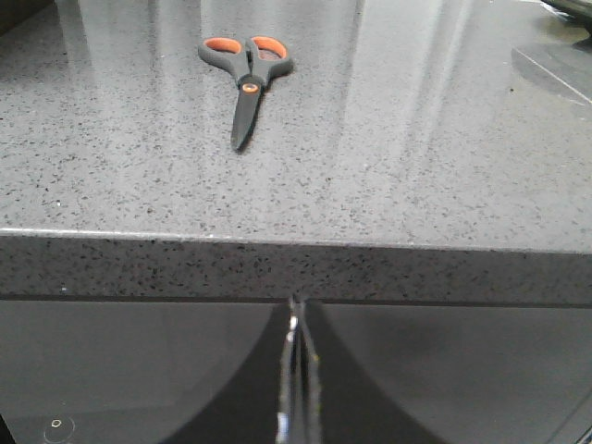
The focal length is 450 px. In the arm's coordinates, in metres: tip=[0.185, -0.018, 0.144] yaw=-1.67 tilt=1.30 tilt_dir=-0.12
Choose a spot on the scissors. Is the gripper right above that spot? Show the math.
Scissors: at (245, 75)
Spot straight below the gripper: (294, 422)
Error right in the picture ≈ -0.035 m
Error up in the picture ≈ 0.266 m
Picture right, in the arm's axes = (cos(yaw), sin(yaw)) = (cos(-1.67), sin(-1.67)) = (-0.099, -0.995)
Picture up, in the arm's axes = (-sin(yaw), cos(yaw)) = (0.995, -0.099)
Move = error right * picture right + error up * picture up = -0.035 * (-0.099, -0.995) + 0.266 * (0.995, -0.099) = (0.268, 0.008) m
New position = tip + move = (0.185, -0.018) + (0.268, 0.008) = (0.453, -0.010) m
Length of the move = sqrt(0.268^2 + 0.008^2) = 0.268 m
Lined up (within 0.02 m)? 0.268 >= 0.02, so no
